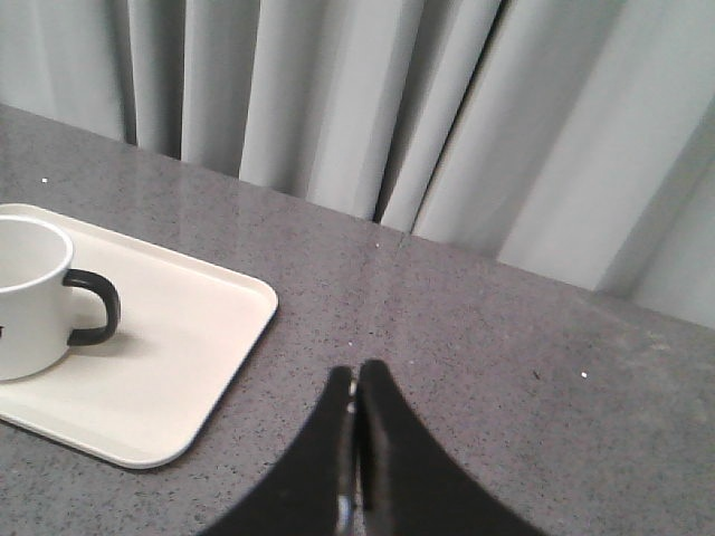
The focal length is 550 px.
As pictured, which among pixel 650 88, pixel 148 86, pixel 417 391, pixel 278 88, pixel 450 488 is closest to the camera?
pixel 450 488

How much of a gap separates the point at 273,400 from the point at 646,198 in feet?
1.501

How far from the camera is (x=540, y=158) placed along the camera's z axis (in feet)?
2.159

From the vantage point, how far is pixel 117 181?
65.7 centimetres

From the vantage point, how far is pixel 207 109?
0.712 metres

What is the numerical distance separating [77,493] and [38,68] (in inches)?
23.50

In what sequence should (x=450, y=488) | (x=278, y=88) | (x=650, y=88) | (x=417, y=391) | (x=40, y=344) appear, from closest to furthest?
(x=450, y=488) < (x=40, y=344) < (x=417, y=391) < (x=650, y=88) < (x=278, y=88)

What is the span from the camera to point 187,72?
678 millimetres

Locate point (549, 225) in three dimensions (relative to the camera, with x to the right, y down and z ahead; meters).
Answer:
(0.242, -0.038, 0.685)

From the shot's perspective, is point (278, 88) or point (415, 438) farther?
point (278, 88)

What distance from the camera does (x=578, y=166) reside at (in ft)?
2.098

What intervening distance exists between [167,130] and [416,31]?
364mm

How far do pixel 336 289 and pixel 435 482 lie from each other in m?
0.502

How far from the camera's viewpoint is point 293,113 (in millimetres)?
686

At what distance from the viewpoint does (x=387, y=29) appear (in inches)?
22.89

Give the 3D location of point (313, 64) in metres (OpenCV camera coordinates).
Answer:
(-0.048, -0.227, 0.656)

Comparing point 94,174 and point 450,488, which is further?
point 94,174

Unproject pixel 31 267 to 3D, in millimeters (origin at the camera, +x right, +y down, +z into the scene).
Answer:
(-250, 9, 430)

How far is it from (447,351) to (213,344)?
8.57 inches

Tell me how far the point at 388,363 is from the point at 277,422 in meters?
0.122

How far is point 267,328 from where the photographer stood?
0.502 meters

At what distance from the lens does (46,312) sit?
1.247 feet

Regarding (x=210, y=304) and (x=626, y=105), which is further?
(x=626, y=105)
